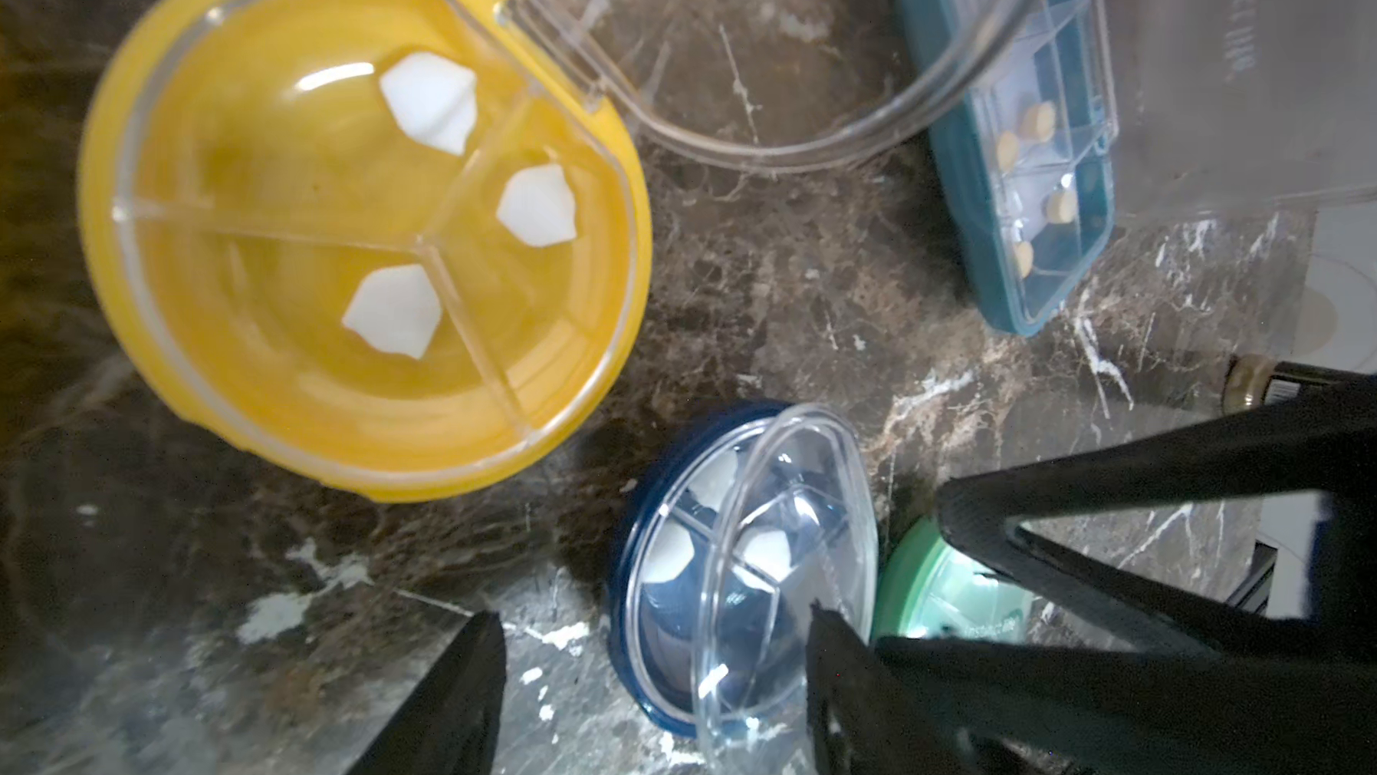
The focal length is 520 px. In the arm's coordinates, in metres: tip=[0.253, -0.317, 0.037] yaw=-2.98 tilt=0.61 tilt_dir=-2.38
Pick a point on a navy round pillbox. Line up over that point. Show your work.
Navy round pillbox: pixel (662, 568)
Where the gripper would land: (628, 615)
Gap right in the picture ≈ 0.012 m
Gap up in the picture ≈ 0.002 m
Picture right, in the arm's axes = (cos(yaw), sin(yaw)) = (cos(-2.98), sin(-2.98)) = (-0.987, -0.161)
Picture up, in the arm's axes = (-sin(yaw), cos(yaw)) = (0.161, -0.987)
Move = gap right · picture right + gap up · picture up = 0.012 · (-0.987, -0.161) + 0.002 · (0.161, -0.987) = (-0.012, -0.004) m
Target = tip + move = (0.253, -0.317) + (-0.012, -0.004) = (0.241, -0.321) m
Length of the move = √((-0.012)² + (-0.004)²) = 0.013 m
Lined up before the move (within 0.02 m)? 0.013 < 0.02, so yes
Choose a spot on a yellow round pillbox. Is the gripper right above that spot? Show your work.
Yellow round pillbox: pixel (361, 224)
Where the gripper would land: (628, 615)
Gap right in the picture ≈ -0.042 m
Gap up in the picture ≈ 0.071 m
Picture right, in the arm's axes = (cos(yaw), sin(yaw)) = (cos(-2.98), sin(-2.98)) = (-0.987, -0.161)
Picture up, in the arm's axes = (-sin(yaw), cos(yaw)) = (0.161, -0.987)
Move = gap right · picture right + gap up · picture up = -0.042 · (-0.987, -0.161) + 0.071 · (0.161, -0.987) = (0.053, -0.063) m
Target = tip + move = (0.253, -0.317) + (0.053, -0.063) = (0.306, -0.380) m
Length of the move = √(0.053² + (-0.063)²) = 0.082 m
Lined up (within 0.02 m)? 0.082 ≥ 0.02, so no
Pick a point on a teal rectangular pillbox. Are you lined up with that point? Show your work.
Teal rectangular pillbox: pixel (1013, 154)
Where the gripper would land: (628, 615)
Gap right in the picture ≈ 0.132 m
Gap up in the picture ≈ 0.096 m
Picture right, in the arm's axes = (cos(yaw), sin(yaw)) = (cos(-2.98), sin(-2.98)) = (-0.987, -0.161)
Picture up, in the arm's axes = (-sin(yaw), cos(yaw)) = (0.161, -0.987)
Move = gap right · picture right + gap up · picture up = 0.132 · (-0.987, -0.161) + 0.096 · (0.161, -0.987) = (-0.115, -0.116) m
Target = tip + move = (0.253, -0.317) + (-0.115, -0.116) = (0.138, -0.433) m
Length of the move = √((-0.115)² + (-0.116)²) = 0.163 m
Lined up (within 0.02 m)? 0.163 ≥ 0.02, so no
